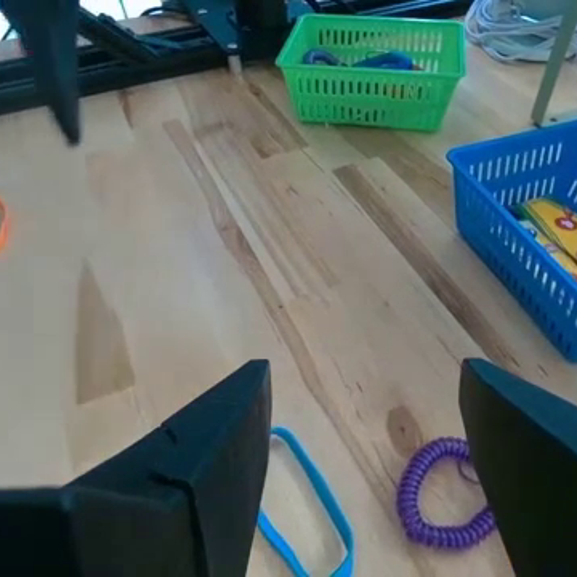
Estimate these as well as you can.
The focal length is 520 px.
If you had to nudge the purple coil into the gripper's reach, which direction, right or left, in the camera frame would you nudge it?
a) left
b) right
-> a) left
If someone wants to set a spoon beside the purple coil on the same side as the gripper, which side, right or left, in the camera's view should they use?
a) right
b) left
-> b) left
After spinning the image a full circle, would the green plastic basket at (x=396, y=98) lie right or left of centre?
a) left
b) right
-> b) right
